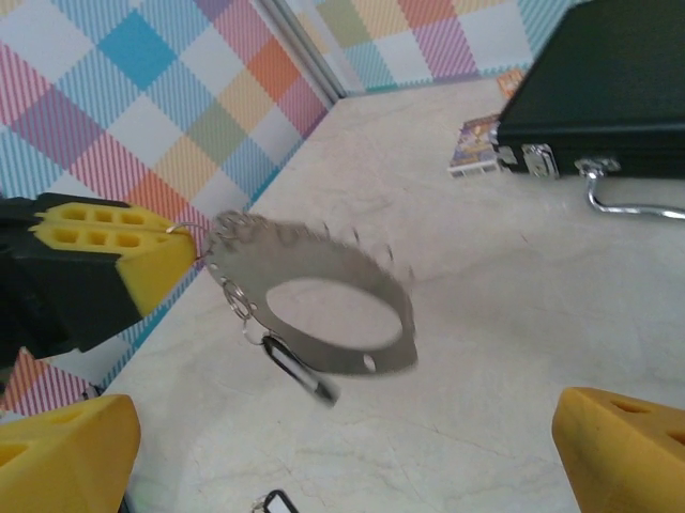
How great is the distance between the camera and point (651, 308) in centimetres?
29.8

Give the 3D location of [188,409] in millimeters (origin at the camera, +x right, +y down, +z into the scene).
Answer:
(-187, 191, 525)

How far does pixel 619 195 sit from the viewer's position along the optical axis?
14.26 inches

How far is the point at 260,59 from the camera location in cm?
79.6

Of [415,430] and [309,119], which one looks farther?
[309,119]

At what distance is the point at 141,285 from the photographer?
0.186 metres

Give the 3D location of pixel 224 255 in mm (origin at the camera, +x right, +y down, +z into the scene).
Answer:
(-61, -1, 225)

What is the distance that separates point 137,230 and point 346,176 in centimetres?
48.1

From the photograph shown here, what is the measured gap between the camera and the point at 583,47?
0.408 meters

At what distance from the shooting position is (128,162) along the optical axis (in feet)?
2.261

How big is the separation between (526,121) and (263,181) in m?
0.563

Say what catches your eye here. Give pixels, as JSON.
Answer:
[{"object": "keyring", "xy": [321, 260]}]

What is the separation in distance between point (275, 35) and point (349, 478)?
0.774 m

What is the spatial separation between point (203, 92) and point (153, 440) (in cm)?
56.8

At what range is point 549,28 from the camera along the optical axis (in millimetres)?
522

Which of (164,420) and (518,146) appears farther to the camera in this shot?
(164,420)

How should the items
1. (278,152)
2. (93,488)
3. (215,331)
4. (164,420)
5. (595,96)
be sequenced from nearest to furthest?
(93,488)
(595,96)
(164,420)
(215,331)
(278,152)

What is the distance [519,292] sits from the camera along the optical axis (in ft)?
1.195
